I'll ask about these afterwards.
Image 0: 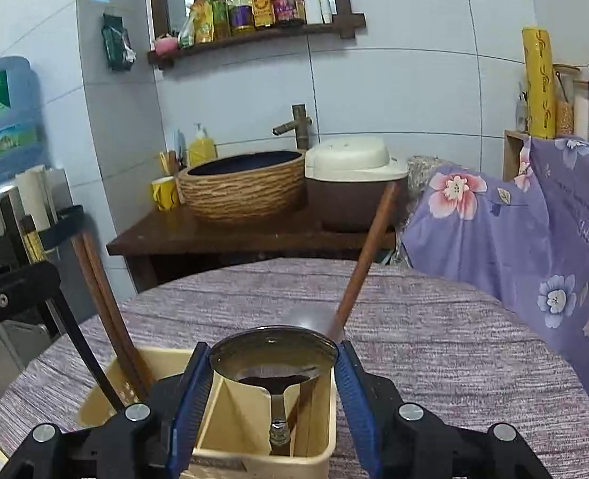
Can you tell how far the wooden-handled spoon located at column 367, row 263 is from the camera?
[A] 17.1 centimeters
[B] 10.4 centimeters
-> [A]
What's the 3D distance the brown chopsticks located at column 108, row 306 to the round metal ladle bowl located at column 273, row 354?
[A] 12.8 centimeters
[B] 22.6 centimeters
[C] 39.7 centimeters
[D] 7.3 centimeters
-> [A]
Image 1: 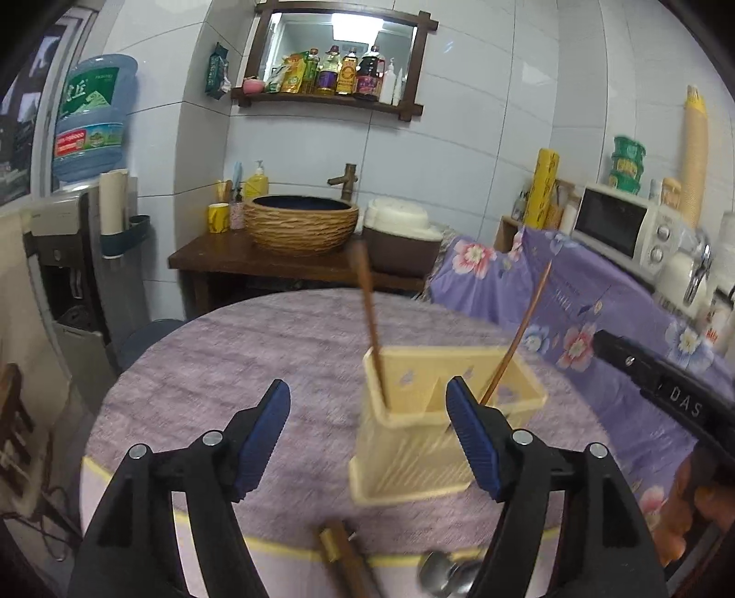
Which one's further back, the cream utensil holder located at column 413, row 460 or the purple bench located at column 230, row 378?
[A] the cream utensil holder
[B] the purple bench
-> [B]
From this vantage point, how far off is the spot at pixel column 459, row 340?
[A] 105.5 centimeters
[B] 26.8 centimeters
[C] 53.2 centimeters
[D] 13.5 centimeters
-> [C]
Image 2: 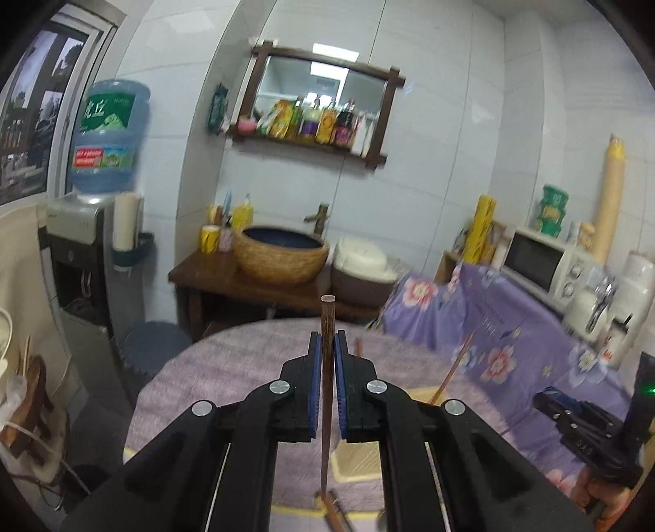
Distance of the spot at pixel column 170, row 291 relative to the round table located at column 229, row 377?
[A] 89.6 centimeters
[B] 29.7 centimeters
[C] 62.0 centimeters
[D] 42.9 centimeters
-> [C]
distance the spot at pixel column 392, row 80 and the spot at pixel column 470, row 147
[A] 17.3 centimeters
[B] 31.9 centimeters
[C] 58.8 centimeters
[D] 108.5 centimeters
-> [C]
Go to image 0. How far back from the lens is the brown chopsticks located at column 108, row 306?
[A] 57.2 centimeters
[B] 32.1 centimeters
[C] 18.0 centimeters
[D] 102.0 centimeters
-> [C]
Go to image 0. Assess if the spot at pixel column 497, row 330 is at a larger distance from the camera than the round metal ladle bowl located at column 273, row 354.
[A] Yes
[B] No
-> [A]
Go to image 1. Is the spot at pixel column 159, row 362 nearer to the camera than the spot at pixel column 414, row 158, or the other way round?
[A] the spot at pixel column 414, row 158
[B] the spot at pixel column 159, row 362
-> [B]
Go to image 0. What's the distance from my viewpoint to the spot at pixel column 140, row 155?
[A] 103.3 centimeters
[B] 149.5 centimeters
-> [A]
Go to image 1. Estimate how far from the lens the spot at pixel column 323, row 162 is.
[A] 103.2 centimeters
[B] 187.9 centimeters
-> [A]
